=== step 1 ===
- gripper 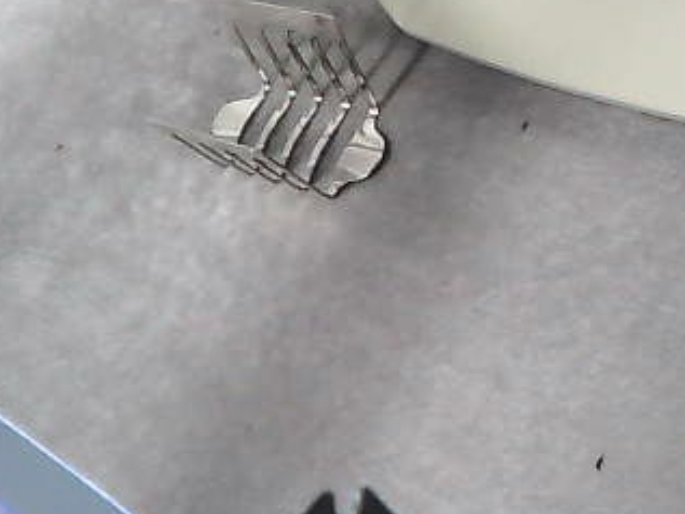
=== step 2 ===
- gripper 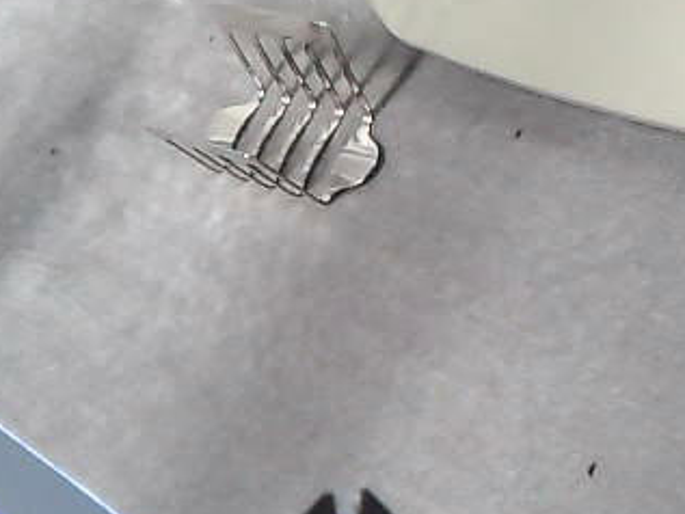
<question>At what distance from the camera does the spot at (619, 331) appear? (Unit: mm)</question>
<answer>405 millimeters.</answer>
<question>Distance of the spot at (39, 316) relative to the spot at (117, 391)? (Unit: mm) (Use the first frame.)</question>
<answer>84 millimeters.</answer>
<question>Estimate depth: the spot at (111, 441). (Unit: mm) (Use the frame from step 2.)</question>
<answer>500 millimeters.</answer>
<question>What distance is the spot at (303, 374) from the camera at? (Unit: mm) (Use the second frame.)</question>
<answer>465 millimeters.</answer>
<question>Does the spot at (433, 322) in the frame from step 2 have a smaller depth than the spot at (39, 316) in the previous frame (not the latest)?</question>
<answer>Yes.</answer>
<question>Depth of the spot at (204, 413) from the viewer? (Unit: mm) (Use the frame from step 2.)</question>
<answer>482 millimeters.</answer>
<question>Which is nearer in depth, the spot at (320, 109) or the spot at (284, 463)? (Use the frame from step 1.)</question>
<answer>The spot at (284, 463).</answer>
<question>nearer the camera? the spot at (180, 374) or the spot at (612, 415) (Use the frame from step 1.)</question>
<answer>The spot at (612, 415).</answer>
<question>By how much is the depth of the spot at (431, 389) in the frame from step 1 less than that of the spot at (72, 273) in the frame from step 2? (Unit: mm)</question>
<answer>134 millimeters.</answer>
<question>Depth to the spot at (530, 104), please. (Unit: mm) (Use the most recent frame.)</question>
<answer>472 millimeters.</answer>
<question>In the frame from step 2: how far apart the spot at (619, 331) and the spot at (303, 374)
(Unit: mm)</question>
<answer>149 millimeters.</answer>
